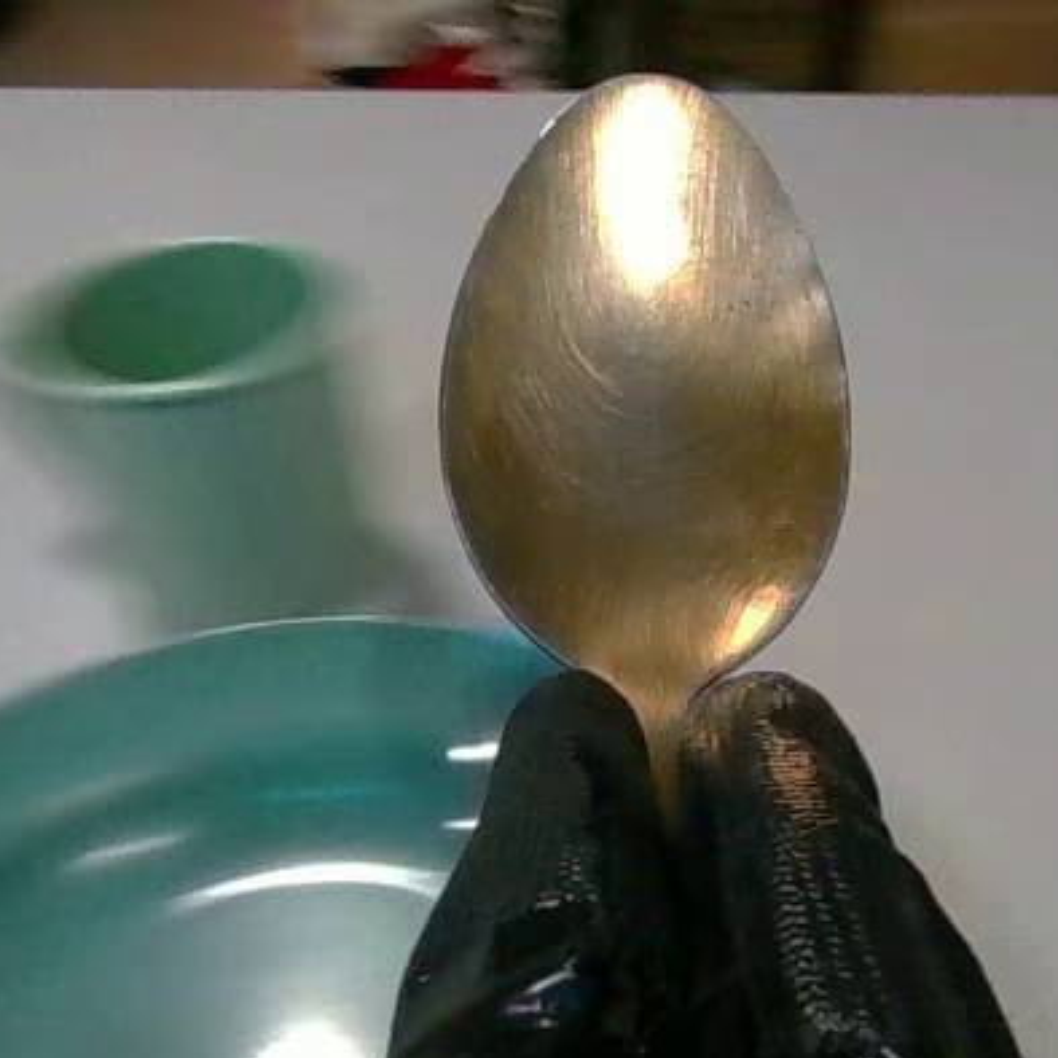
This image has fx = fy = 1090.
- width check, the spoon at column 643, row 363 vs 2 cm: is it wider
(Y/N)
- Y.
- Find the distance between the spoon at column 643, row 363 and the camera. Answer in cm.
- 11.4 cm.
